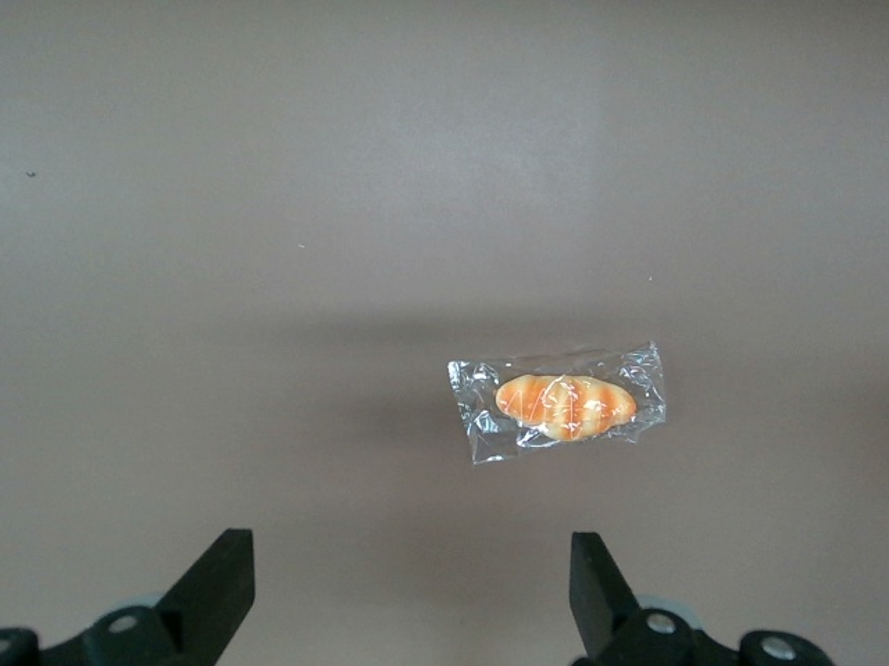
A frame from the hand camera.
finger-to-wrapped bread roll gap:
0.360 metres
